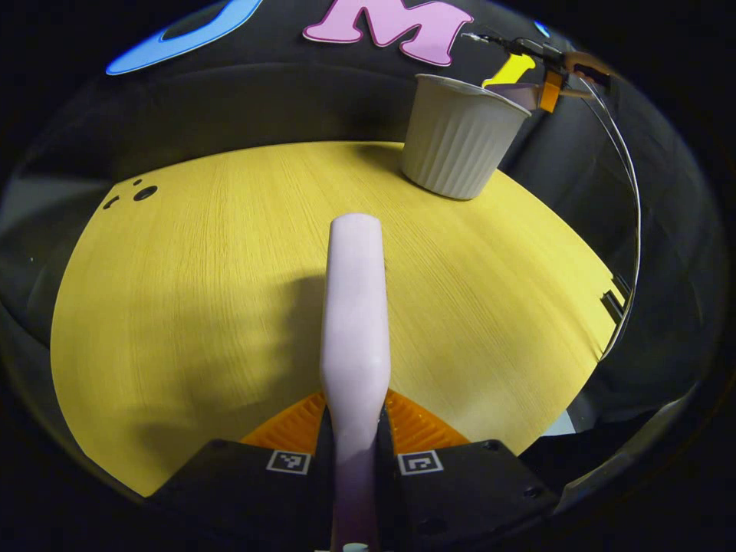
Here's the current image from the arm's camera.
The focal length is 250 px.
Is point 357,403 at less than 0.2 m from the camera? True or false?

True

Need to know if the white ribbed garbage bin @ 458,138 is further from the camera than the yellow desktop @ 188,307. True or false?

True

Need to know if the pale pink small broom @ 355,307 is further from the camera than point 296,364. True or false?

False

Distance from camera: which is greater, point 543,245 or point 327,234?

Point 543,245

